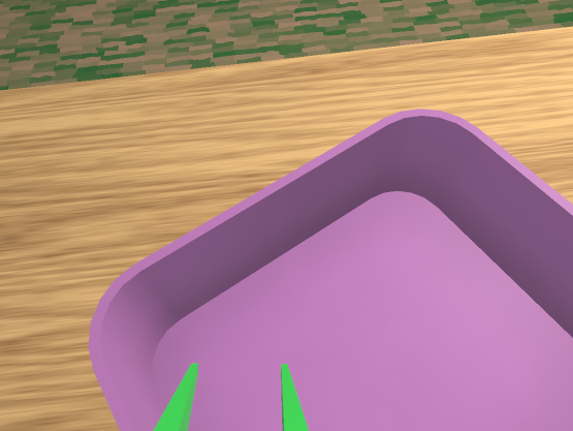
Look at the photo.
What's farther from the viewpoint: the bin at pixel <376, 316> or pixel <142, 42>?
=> Pixel <142, 42>.
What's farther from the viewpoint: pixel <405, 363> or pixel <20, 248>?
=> Pixel <20, 248>.
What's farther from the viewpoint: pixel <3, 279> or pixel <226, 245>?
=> Pixel <3, 279>.
